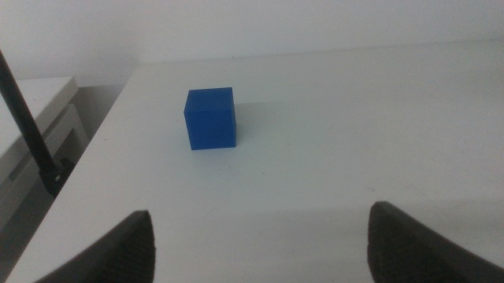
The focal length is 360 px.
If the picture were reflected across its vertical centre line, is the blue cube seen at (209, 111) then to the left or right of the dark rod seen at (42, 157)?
left
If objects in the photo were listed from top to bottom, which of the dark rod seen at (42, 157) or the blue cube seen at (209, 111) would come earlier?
the blue cube
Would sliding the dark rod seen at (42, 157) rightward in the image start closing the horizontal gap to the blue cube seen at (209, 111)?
yes
